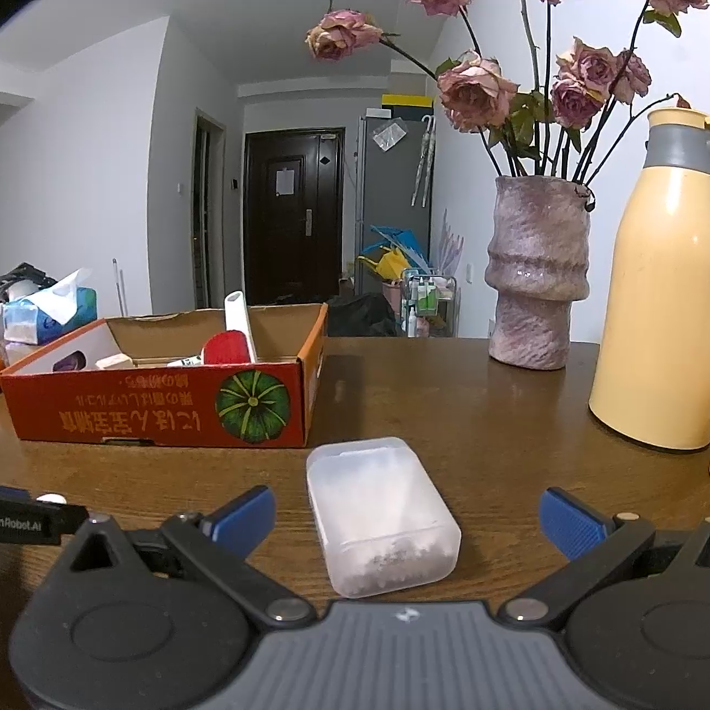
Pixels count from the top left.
If the jug and the vase traded places in a tray, with the vase moving to where the jug is, which way in the image would the vase move, left or right? Answer in JSON. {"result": "right"}
If the jug were shoved straight away from the vase, which way would it slide in the camera's view, right or left? Answer in JSON. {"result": "right"}
